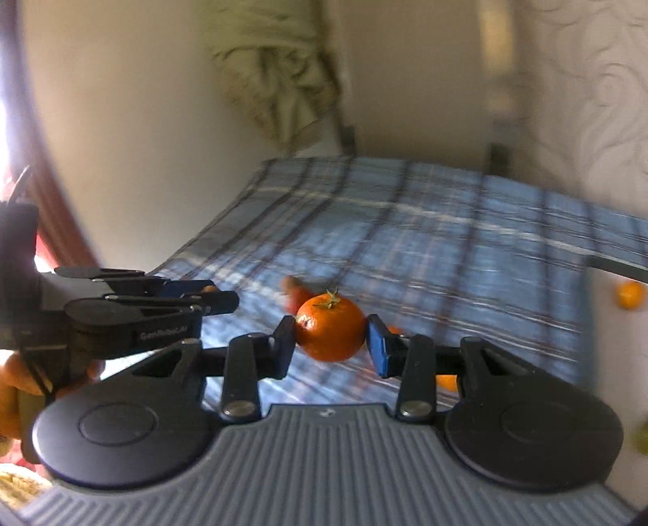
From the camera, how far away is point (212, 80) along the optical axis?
52.9 centimetres

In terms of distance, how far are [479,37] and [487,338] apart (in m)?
0.478

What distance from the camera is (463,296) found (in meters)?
0.281

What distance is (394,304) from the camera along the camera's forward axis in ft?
0.955

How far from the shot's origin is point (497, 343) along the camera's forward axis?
0.228 meters

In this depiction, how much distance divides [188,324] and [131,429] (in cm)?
11.6

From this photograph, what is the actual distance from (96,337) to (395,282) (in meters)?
0.277

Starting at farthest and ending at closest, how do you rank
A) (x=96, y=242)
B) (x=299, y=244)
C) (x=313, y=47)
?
1. (x=313, y=47)
2. (x=96, y=242)
3. (x=299, y=244)

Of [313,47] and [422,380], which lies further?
[313,47]

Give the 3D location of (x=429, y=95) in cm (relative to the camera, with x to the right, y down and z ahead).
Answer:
(19.1, -29.1, 49.7)

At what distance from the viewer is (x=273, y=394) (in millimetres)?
220

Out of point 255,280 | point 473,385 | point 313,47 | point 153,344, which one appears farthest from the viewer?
point 313,47

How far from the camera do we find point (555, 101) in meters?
0.388

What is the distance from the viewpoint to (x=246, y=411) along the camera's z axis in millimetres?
55

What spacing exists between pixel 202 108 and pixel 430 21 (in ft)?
1.563

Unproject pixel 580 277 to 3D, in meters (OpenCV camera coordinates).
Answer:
(0.291, 0.033, 0.258)

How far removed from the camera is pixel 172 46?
0.435 metres

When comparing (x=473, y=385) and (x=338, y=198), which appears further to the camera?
(x=338, y=198)

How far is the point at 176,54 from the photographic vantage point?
17.68 inches

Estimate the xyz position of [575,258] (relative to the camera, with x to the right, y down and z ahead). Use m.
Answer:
(0.309, 0.012, 0.284)

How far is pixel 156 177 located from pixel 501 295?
0.591 meters

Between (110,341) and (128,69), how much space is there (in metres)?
0.535

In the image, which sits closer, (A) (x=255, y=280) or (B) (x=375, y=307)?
(B) (x=375, y=307)
